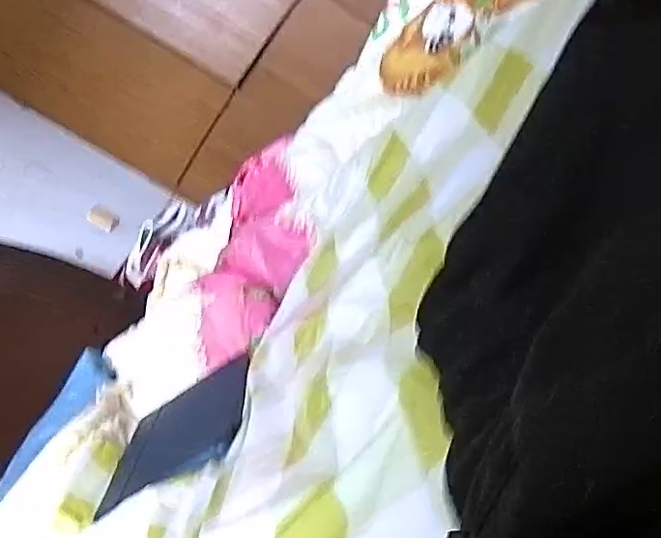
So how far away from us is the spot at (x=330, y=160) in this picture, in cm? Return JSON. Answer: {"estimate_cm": 95.3}
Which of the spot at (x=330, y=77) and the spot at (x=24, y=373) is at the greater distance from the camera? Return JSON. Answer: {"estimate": "spot at (x=330, y=77)"}
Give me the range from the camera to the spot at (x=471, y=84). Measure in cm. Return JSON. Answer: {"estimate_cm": 51.5}
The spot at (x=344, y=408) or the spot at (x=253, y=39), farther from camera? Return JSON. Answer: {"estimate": "spot at (x=253, y=39)"}
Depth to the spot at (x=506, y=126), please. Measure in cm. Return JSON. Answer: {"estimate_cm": 42.1}
